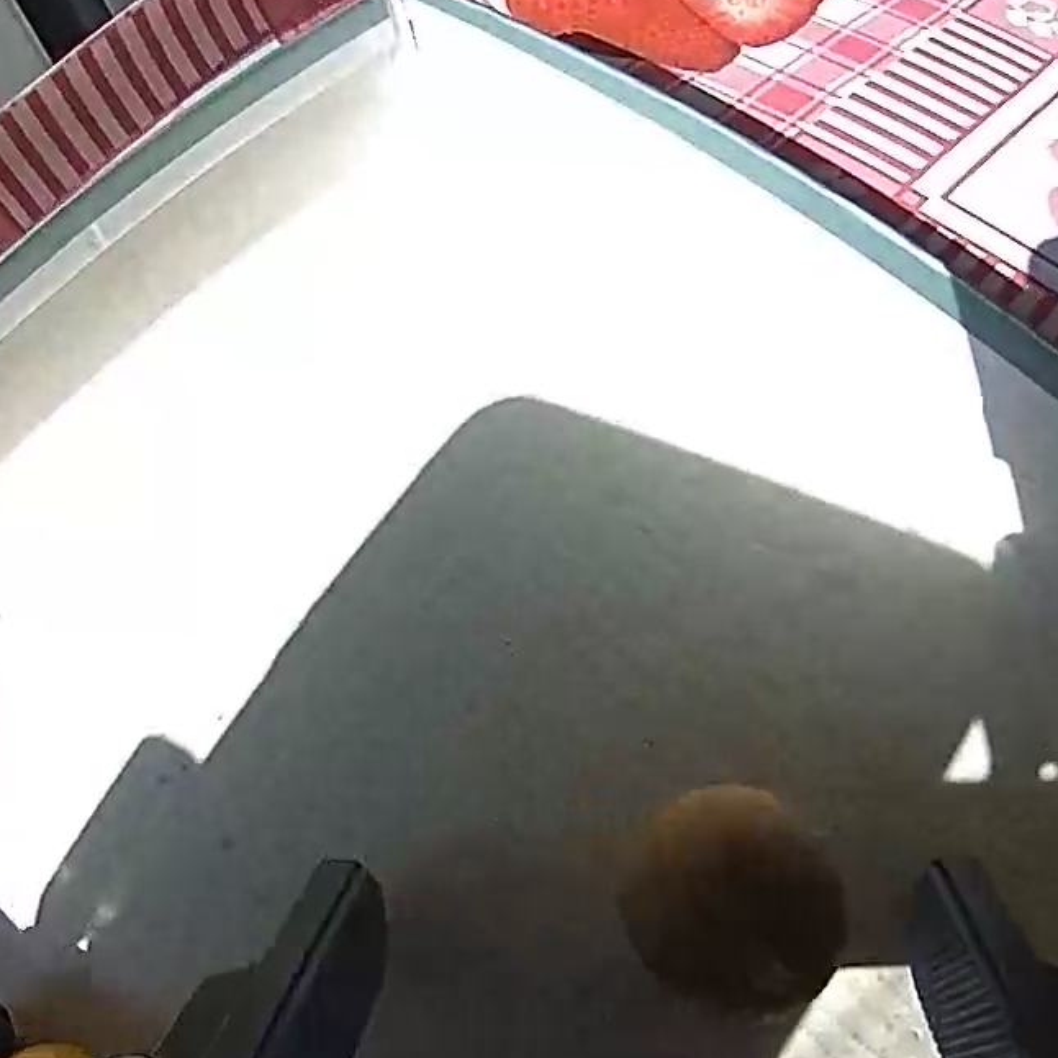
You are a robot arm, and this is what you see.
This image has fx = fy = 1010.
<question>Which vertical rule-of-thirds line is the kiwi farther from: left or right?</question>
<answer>Left.</answer>
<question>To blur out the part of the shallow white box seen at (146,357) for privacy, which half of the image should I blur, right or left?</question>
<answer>Left.</answer>
